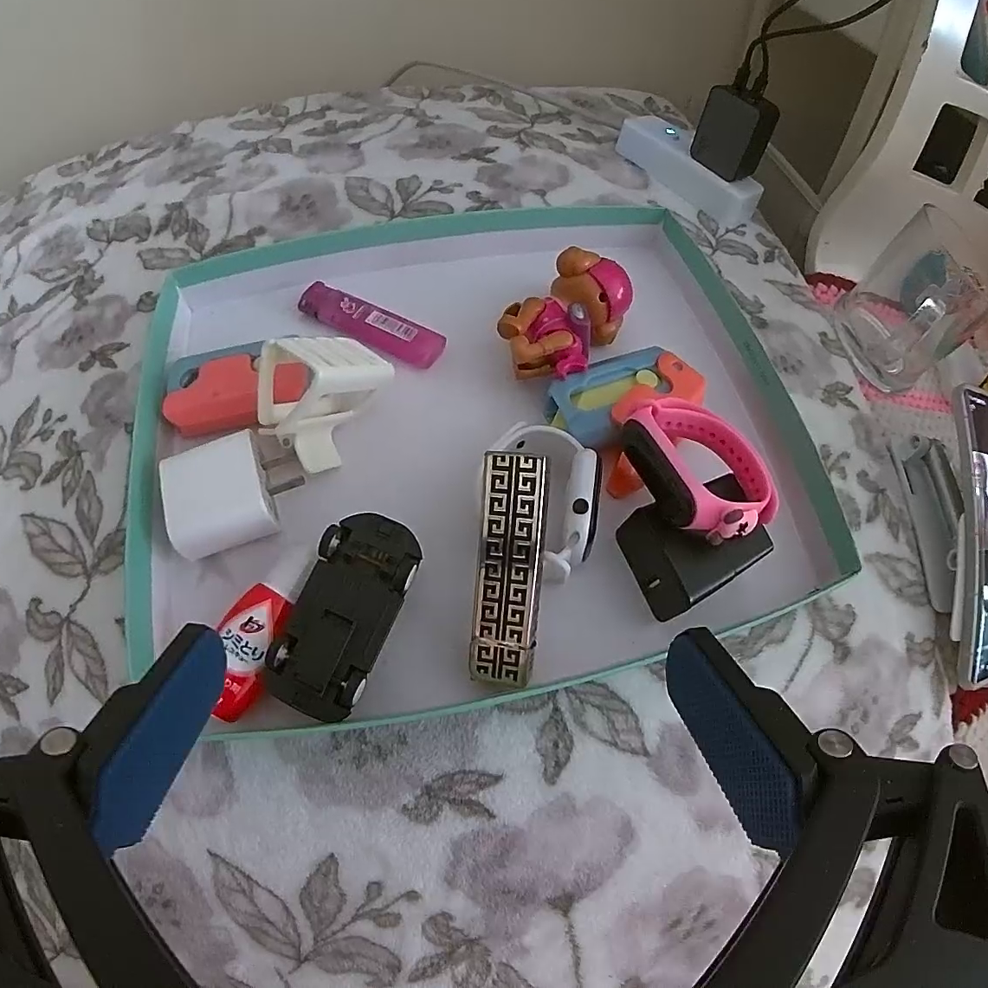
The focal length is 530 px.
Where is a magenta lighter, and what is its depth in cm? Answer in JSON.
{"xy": [372, 322], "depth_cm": 25.1}
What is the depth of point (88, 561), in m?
0.21
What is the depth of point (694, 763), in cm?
17.1
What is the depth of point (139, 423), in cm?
20.9
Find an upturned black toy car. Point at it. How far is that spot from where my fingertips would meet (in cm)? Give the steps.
Where the fingertips would meet: pixel (445, 619), depth ≈ 12.9 cm
Upturned black toy car: pixel (346, 616), depth ≈ 17.4 cm
Forward = object depth − fingertip depth = 17.4 − 12.9 = 4.5 cm
Right of the fingertips ≈ -3.3 cm
Down from the fingertips ≈ 1.2 cm
Straight-line distance = √(forward² + right² + down²) = √(4.5² + (-3.3)² + 1.2²) = 5.7 cm
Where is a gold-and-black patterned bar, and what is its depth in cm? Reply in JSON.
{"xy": [508, 565], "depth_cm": 17.2}
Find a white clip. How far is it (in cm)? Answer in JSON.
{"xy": [316, 391], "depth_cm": 18.5}
